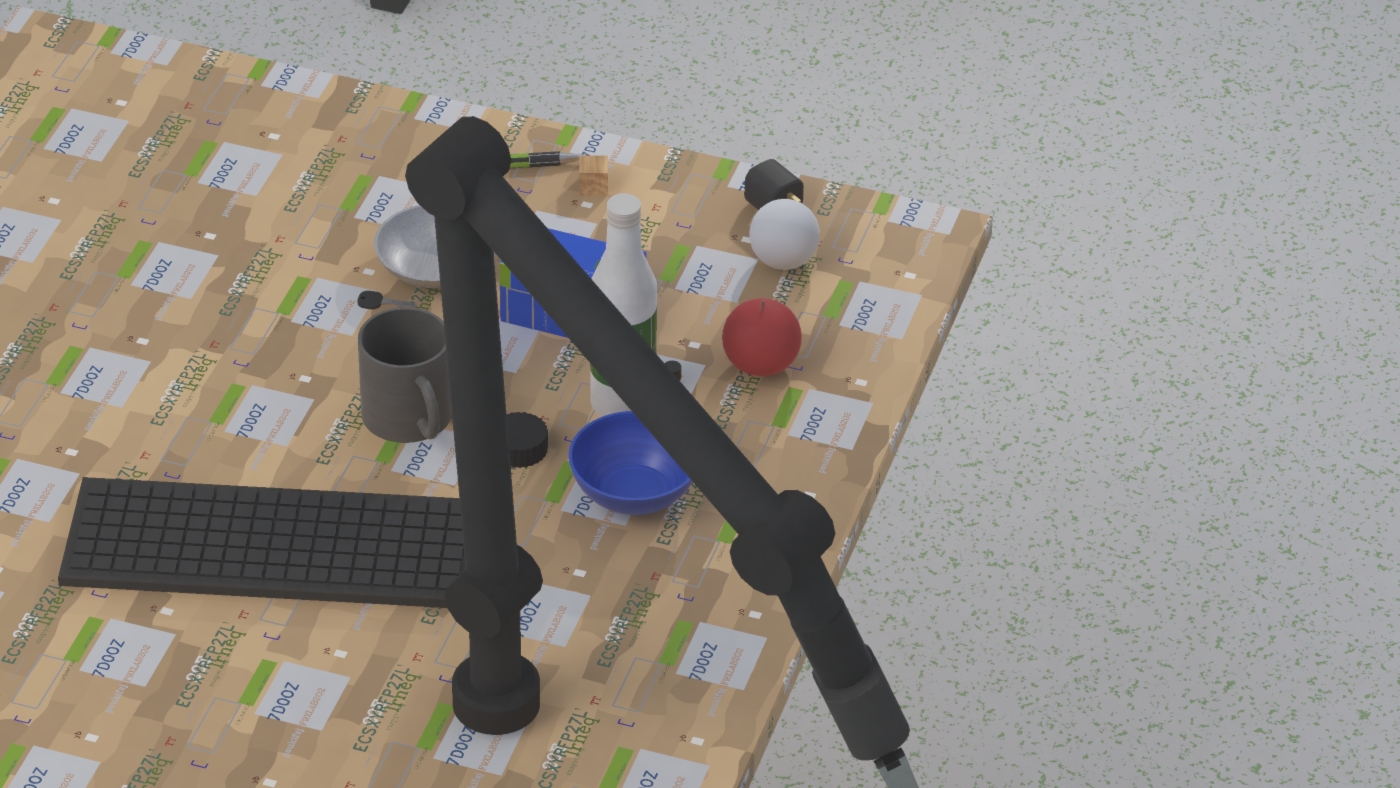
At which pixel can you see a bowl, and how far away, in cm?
(625, 466), 416.4 cm

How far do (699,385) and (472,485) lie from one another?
1.782 feet

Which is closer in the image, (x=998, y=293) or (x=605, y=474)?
(x=605, y=474)

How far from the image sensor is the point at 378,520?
4.088 m

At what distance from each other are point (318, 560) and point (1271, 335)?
160.8 cm

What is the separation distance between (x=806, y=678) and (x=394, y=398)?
0.867 meters

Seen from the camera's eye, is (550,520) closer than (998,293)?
Yes

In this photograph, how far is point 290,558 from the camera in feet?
13.288

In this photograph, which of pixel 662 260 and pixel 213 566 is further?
pixel 662 260

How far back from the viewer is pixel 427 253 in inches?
172.63

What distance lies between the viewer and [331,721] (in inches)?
154.56

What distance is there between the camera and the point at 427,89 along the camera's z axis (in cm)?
562.0

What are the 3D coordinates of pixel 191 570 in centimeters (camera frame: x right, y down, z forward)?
(-44.4, 15.4, 403.7)

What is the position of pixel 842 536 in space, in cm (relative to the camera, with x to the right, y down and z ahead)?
(12.6, 12.6, 410.6)

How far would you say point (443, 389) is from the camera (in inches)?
164.34

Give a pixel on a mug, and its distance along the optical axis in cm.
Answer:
(404, 375), 413.6 cm

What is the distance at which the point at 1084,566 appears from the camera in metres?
5.008

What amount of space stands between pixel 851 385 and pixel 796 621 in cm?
72.3

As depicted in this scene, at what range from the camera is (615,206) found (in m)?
4.083
